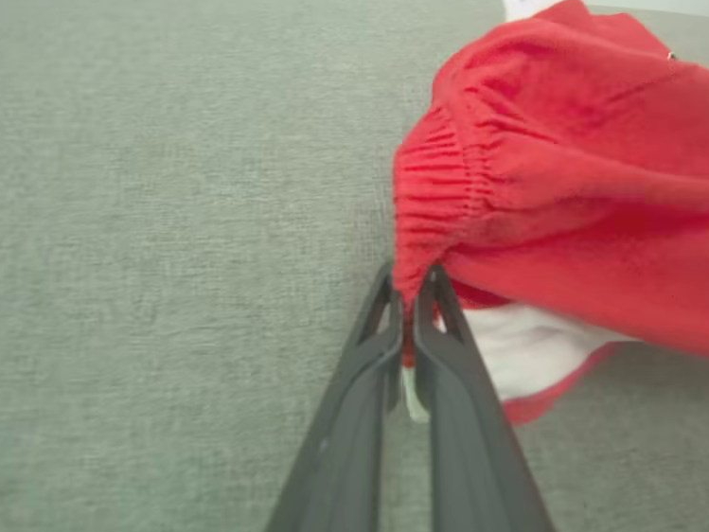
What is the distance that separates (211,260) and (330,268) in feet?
0.139

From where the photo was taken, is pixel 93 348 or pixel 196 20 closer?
pixel 93 348

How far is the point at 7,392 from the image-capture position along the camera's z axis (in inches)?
5.59

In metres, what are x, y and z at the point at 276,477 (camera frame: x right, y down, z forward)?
(-0.021, 0.059, 0.131)

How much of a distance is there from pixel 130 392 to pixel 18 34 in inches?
9.66

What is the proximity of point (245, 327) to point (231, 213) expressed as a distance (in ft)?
0.163

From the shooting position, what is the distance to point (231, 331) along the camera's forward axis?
15.4 centimetres

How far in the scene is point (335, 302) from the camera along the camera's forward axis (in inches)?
6.36

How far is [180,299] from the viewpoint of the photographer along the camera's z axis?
6.32 inches

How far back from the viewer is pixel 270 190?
19.0 cm

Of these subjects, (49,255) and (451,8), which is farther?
(451,8)

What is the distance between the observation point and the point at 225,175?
19.4cm

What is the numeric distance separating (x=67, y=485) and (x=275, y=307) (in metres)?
0.074

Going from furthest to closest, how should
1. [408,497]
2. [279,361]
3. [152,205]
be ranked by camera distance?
[152,205], [279,361], [408,497]

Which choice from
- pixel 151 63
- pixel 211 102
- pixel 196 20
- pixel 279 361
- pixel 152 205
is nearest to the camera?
pixel 279 361

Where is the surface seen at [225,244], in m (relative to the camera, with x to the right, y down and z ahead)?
(-0.047, -0.008, 0.174)

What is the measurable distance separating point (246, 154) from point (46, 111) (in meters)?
0.098

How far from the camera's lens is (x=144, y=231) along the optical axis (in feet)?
0.577

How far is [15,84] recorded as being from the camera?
232mm

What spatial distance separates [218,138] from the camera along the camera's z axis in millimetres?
208

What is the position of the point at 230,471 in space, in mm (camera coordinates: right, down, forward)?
(-34, 57, 132)

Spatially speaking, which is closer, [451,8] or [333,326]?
[333,326]

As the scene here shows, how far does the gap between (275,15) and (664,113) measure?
0.245m
